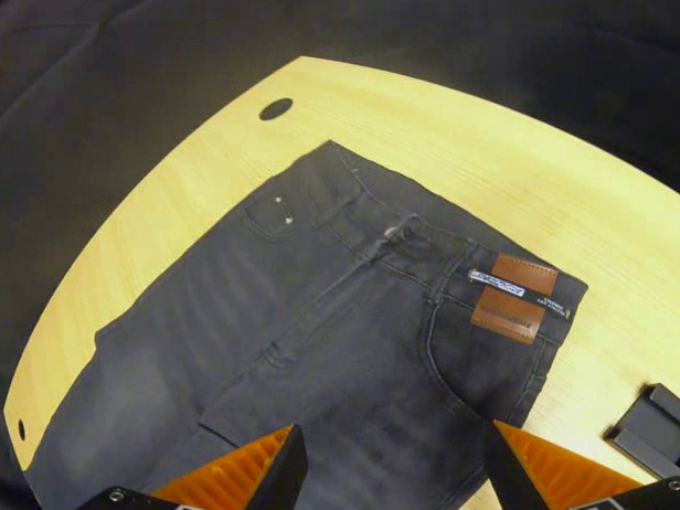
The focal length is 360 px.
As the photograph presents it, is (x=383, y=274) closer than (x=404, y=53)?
Yes

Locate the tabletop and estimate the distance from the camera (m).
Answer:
[592, 209], 0.224 m

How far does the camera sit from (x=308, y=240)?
303 millimetres

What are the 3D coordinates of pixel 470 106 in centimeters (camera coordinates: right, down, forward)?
(13.5, -18.6, 33.4)

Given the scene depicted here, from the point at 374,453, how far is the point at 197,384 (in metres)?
0.166

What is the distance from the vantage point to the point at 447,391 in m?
0.195

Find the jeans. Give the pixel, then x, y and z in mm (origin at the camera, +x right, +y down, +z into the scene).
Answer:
(338, 341), at (-2, 69, 242)

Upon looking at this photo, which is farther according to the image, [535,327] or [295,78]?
[295,78]

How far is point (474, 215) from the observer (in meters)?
0.261

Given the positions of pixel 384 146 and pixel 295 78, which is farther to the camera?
pixel 295 78

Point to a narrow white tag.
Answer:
(495, 282)

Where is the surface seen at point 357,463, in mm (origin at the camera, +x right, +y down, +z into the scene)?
(7, 151, 192)

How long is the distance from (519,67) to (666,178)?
1.767ft

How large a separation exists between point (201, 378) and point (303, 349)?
4.07 inches

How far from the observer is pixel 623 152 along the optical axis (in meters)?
0.688

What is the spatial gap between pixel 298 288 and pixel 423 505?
0.202m

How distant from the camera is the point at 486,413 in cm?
18.0

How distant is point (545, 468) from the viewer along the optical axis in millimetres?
83

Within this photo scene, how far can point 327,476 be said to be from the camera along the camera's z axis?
0.633ft

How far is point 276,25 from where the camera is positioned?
524 mm
